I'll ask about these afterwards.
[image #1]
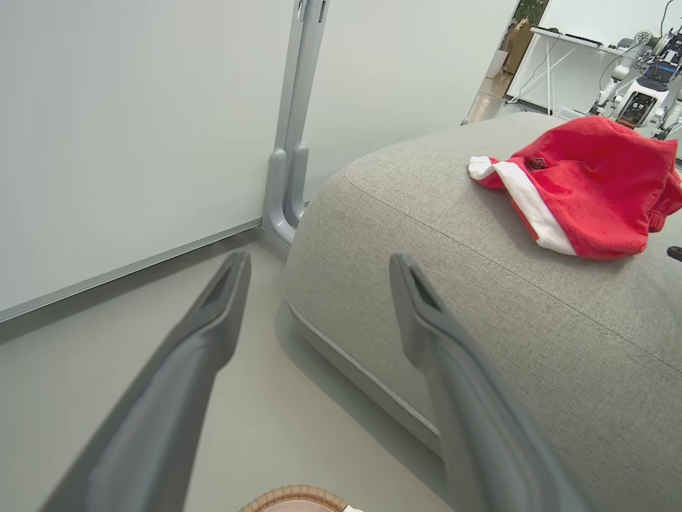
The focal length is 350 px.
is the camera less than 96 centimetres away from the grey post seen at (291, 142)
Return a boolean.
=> True
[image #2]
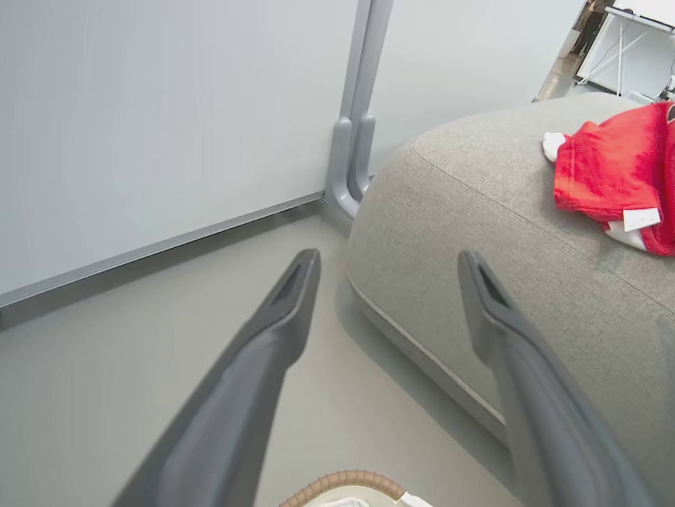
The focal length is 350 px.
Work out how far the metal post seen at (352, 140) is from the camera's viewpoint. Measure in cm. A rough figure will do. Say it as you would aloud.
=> Sixty-nine centimetres.
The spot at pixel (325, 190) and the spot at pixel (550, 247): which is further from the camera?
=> The spot at pixel (325, 190).
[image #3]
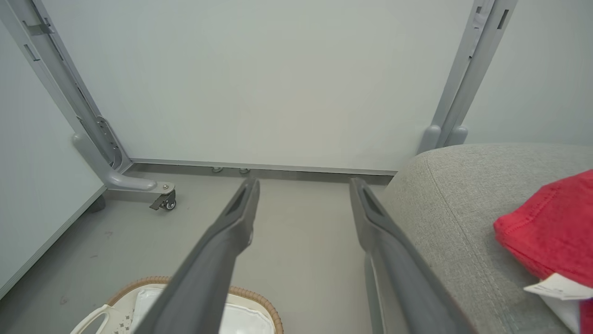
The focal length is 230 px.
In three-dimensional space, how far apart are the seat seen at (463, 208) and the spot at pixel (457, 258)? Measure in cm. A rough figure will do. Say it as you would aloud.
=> Six centimetres.
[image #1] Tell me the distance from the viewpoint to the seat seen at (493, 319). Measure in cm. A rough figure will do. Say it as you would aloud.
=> Thirty-four centimetres.
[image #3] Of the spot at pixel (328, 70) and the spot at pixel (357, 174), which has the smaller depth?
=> The spot at pixel (328, 70).
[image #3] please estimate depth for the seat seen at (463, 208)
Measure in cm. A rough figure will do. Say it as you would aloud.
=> Twenty-five centimetres.
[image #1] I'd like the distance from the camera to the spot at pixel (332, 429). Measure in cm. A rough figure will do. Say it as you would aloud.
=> Fifty-one centimetres.
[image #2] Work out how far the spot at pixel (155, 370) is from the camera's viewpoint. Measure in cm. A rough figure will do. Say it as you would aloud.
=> Forty-eight centimetres.
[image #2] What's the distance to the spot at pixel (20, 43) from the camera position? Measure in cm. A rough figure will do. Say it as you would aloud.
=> Thirty-one centimetres.
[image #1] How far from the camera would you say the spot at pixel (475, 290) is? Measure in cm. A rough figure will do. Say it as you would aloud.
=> Thirty-five centimetres.
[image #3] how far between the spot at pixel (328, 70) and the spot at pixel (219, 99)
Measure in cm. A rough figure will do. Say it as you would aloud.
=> Twenty-nine centimetres.
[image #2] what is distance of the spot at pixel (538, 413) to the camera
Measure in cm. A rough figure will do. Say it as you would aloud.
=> Six centimetres.
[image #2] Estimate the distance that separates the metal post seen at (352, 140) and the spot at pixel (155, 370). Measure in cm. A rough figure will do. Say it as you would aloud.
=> Fifty-one centimetres.
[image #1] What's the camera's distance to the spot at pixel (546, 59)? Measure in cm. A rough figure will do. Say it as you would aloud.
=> Three hundred twenty centimetres.
